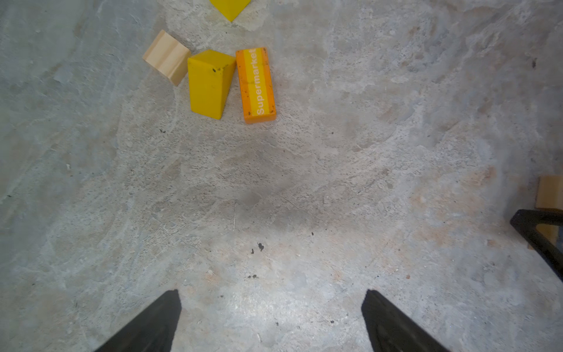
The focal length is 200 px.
- wrist cam up-down from the gripper's centerline to the yellow block at (212, 66) (mm): 98 up
- sideways and up-down gripper shift to the plain wood block at (167, 55) (mm): 89 left; 107 up
- left/right shift for the yellow block at (212, 66) (mm): 46 left
- the plain wood block at (167, 55) depth along approach from fingertips (mm): 141
- the yellow block at (212, 66) along-axis offset from the jaw tips (mm): 121
